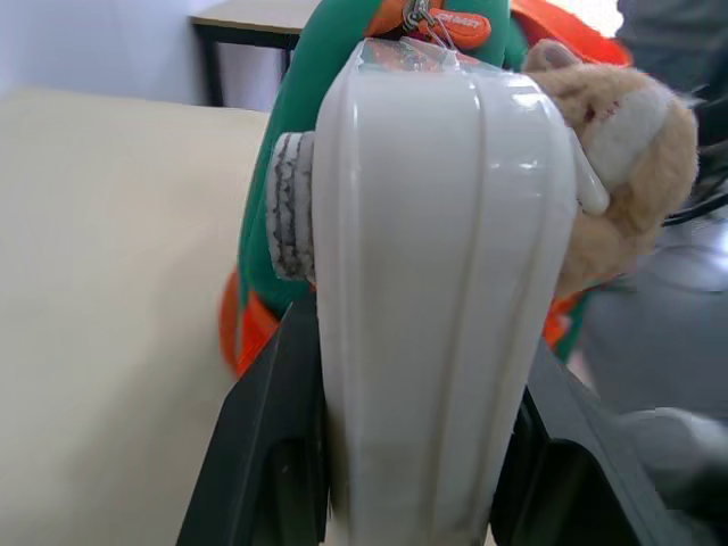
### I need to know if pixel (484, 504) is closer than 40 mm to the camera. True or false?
false

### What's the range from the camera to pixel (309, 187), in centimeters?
6.2 cm

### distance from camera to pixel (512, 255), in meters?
0.054 m

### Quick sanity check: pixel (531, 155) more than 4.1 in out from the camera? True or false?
false

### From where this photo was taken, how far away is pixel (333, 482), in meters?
0.064 m

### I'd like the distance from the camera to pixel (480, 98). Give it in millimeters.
57 mm

